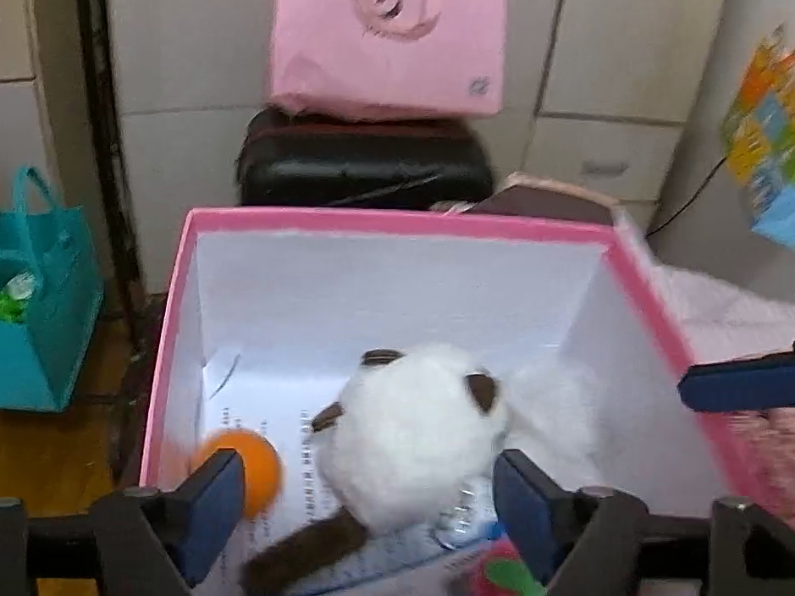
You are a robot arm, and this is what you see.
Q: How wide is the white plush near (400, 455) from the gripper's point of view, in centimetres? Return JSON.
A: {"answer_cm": 8.2}
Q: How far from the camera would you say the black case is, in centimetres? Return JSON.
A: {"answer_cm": 81.3}
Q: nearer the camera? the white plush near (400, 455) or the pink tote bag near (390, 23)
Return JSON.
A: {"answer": "white plush"}
